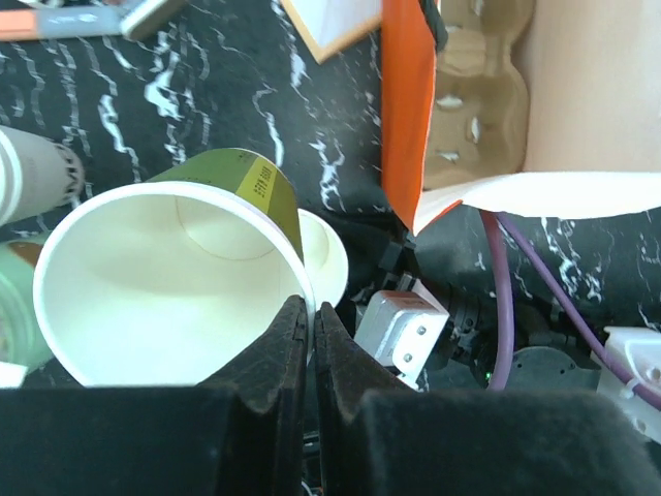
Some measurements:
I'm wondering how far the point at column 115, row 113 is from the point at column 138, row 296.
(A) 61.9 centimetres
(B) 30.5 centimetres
(B) 30.5 centimetres

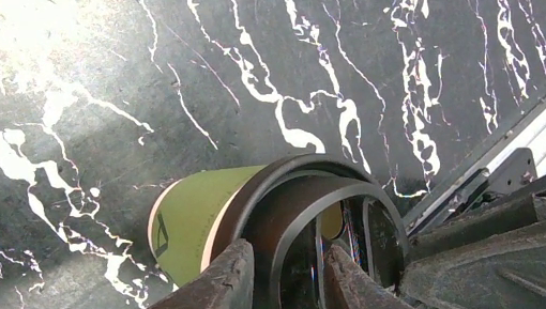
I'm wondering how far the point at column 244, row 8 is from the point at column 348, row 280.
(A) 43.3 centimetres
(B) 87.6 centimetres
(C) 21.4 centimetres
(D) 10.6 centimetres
(C) 21.4 centimetres

